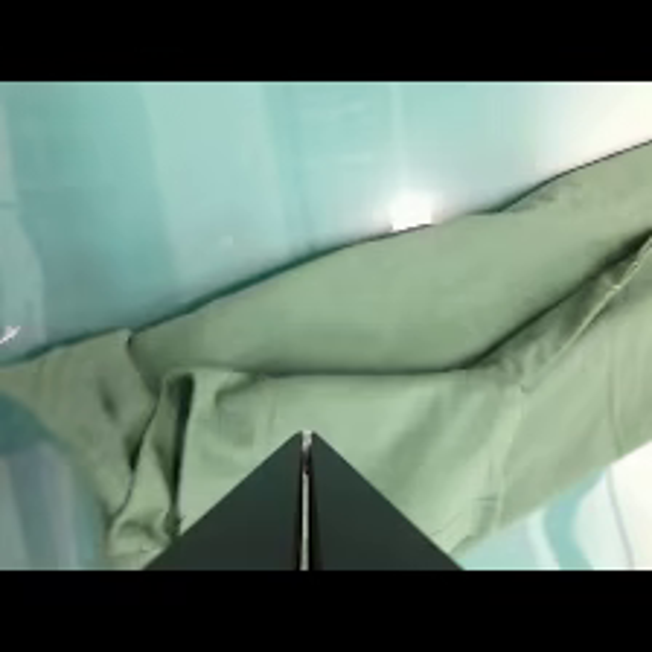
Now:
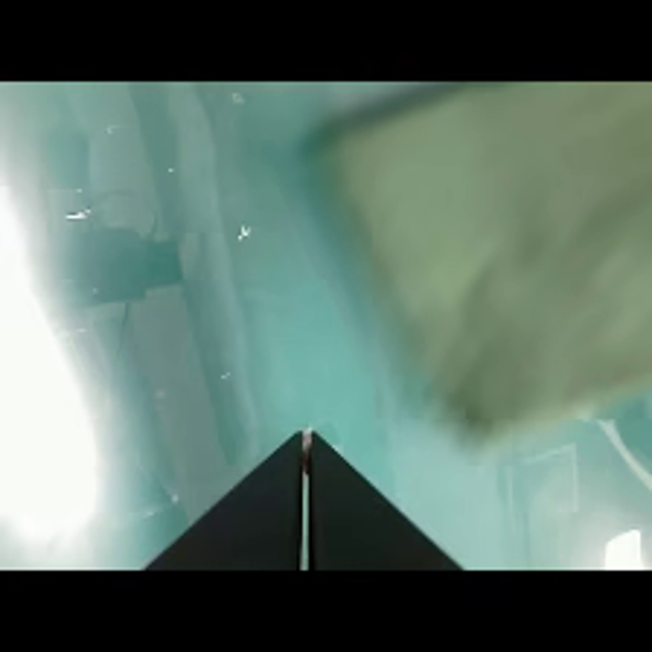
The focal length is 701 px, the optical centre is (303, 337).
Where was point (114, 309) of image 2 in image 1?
out of view
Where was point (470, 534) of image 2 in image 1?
out of view
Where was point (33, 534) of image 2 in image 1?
out of view
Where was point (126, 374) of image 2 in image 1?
out of view
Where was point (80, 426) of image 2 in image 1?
out of view
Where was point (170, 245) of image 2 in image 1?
out of view
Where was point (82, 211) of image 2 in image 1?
out of view
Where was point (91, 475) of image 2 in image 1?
out of view
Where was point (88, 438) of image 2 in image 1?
out of view
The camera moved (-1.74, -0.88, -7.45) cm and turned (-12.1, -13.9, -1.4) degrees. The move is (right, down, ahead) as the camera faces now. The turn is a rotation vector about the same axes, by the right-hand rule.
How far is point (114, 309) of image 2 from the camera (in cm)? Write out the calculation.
In image 1: out of view, so can't triangulate
Estimated depth ≈ 34.2 cm
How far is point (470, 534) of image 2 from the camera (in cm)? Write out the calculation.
In image 1: out of view, so can't triangulate
Estimated depth ≈ 44.3 cm
